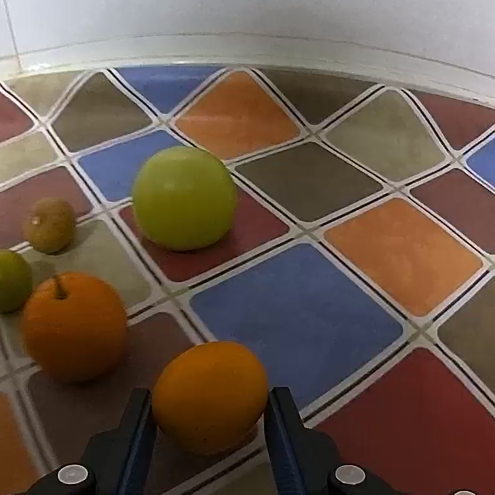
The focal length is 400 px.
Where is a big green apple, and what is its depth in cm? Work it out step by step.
Pixel: (183, 198)
Endpoints: (131, 198), (237, 198)
Apparent span = 237 − 131 = 106 px
Physical span ≈ 4.9 cm
Distance = focal length × physical span ÷ apparent span = 400 × 4.9 ÷ 106 = 18.5 cm
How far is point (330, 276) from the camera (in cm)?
18.1
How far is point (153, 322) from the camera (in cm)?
16.8
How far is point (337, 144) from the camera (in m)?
0.257
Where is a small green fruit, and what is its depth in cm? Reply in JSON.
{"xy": [3, 281], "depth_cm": 16.2}
